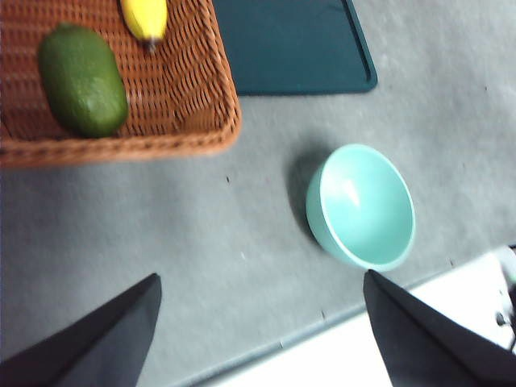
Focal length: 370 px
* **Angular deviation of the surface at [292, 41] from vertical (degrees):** 88 degrees
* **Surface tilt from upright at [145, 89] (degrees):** 88 degrees
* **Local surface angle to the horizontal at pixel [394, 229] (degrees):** 68 degrees
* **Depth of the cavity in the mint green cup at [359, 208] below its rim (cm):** 5 cm
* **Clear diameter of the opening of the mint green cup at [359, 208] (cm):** 12 cm
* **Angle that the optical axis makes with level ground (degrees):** 57 degrees
